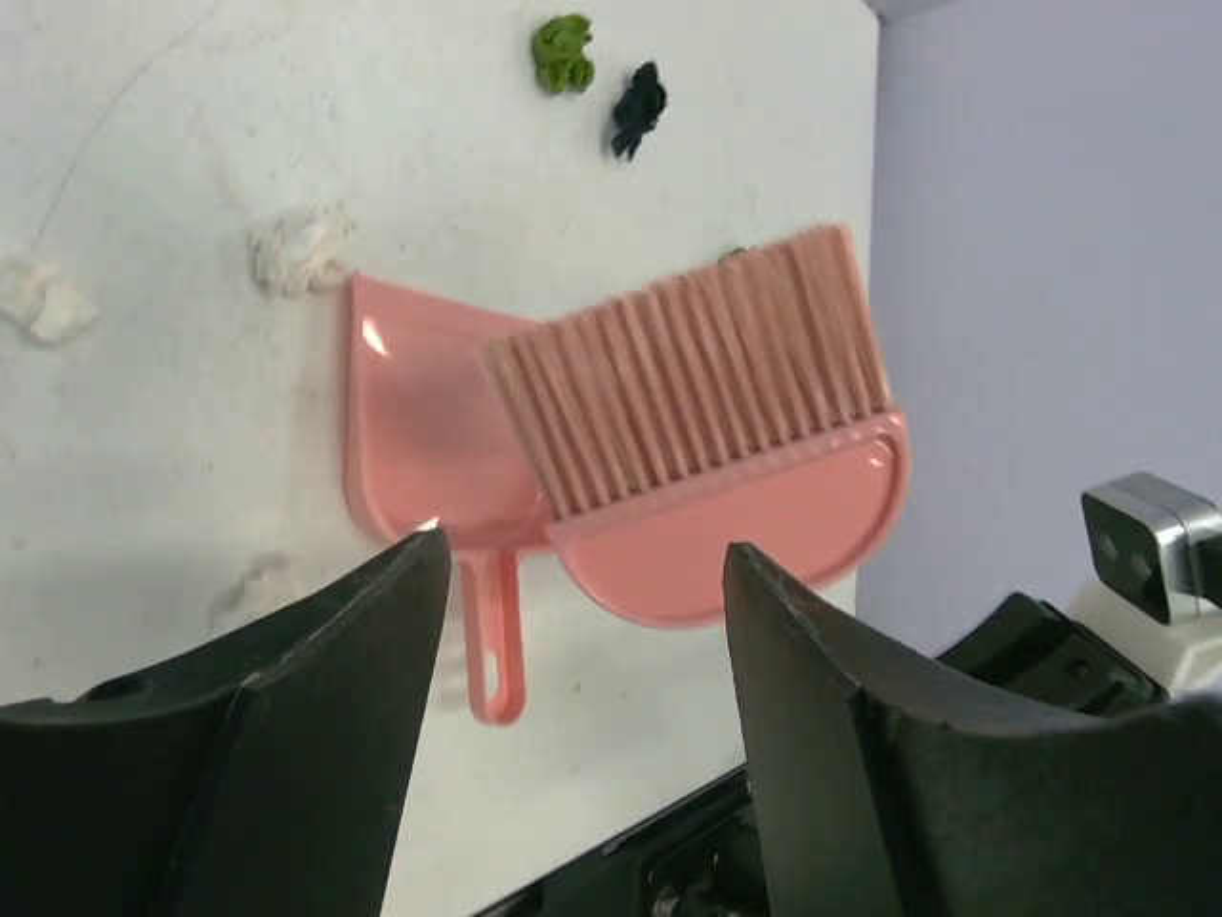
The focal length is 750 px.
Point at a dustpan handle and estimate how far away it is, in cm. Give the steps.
Location: (489, 574)
Edges: (488, 552), (498, 724)
Span in pixels = √((498 − 488)² + (724 − 552)²) = 172 px
True span ≈ 8.0 cm
Depth = focal length × true span / span in pixels = 750 × 8.0 / 172 = 34.9 cm
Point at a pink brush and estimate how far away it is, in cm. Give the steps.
Location: (701, 411)
Edges: (549, 501), (885, 382)
Span in pixels = √((885 − 549)² + (501 − 382)²) = 356 px
True span ≈ 11.2 cm
Depth = focal length × true span / span in pixels = 750 × 11.2 / 356 = 23.6 cm
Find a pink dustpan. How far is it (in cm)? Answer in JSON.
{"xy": [434, 453], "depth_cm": 36.7}
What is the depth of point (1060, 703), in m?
0.241
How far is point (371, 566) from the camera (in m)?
0.123
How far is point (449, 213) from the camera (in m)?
0.368
